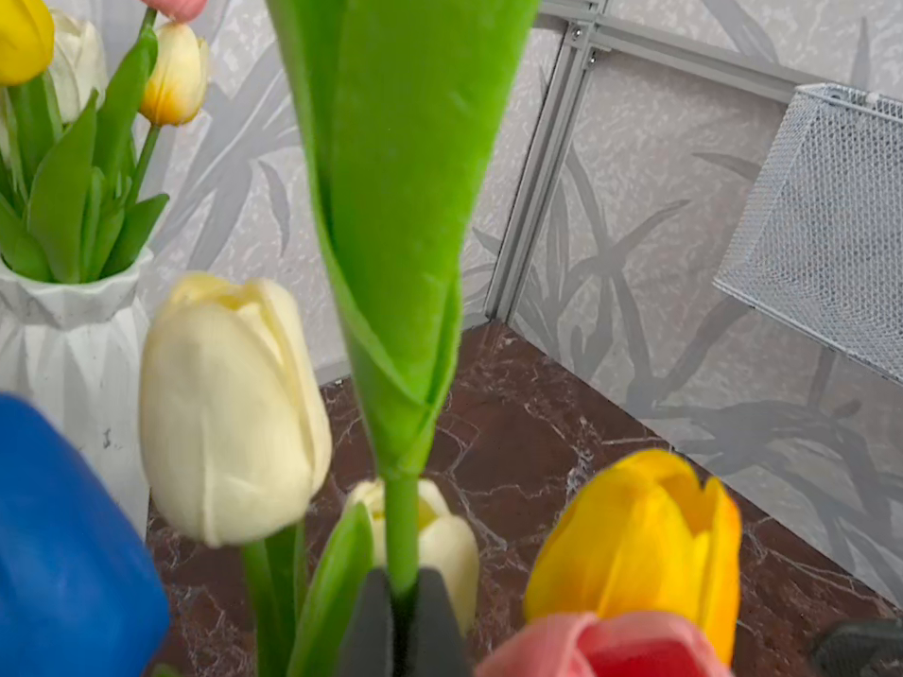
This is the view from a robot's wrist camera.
### For a narrow frame that holds only half the photo, right or left, which half should go in so the white tulip at (232, 402) is included?
left

### Which way should the wrist camera pan, left or right, to push the yellow tulip at (641, 547) out of the image soonest?
left

### From the camera's view, which way should the white vase not be slid if it is meant to get closer to the yellow tulip at (641, 547) sideways: left or right?
left

### Suppose the white vase and the white tulip at (232, 402) swapped spots. In the image, which side of the white tulip at (232, 402) would the white vase then be on: right or left?
right

### Stretching a string straight from the camera to each, which of the white vase or the white tulip at (232, 402) needs less string?
the white tulip

### If someone wrongly assumed the white vase and the white tulip at (232, 402) were equally far from the camera, would they overestimate or underestimate how big the white tulip at (232, 402) is compared with the white vase?
overestimate

